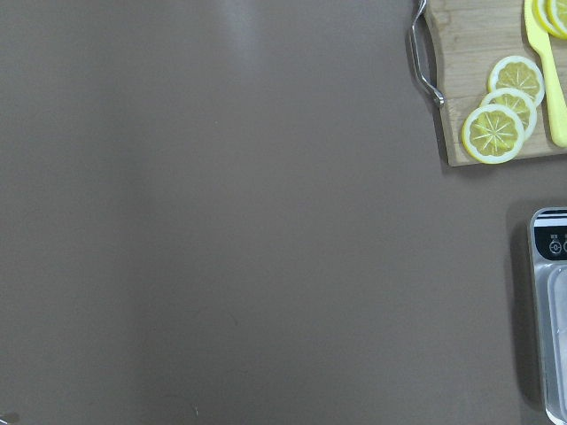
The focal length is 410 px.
| distance camera to the point at column 148, row 22 | 406 millimetres. |
| 3D distance between the point at column 398, row 383 and the point at column 362, row 114 | 263 millimetres. |
| the point at column 280, row 358 depth | 386 millimetres. |
| the point at column 292, row 276 camera distance | 393 millimetres. |
| estimated depth of the point at column 362, row 114 | 411 millimetres. |
| sensor-to-point at column 398, row 383 distance | 390 millimetres. |
| the point at column 178, row 199 observed depth | 393 millimetres. |
